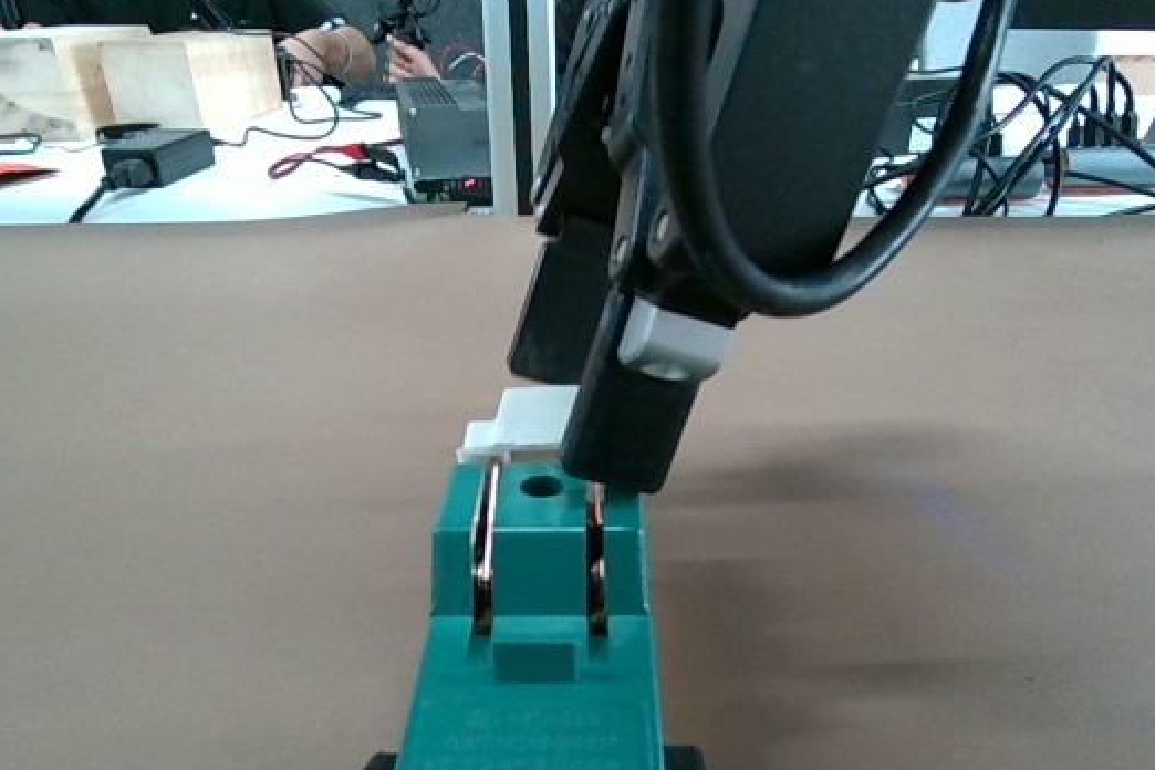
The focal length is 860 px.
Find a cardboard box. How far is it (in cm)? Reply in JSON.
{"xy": [206, 80], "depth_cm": 90.1}
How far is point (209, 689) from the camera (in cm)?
19.4
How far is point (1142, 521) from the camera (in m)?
0.252
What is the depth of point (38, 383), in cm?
34.1
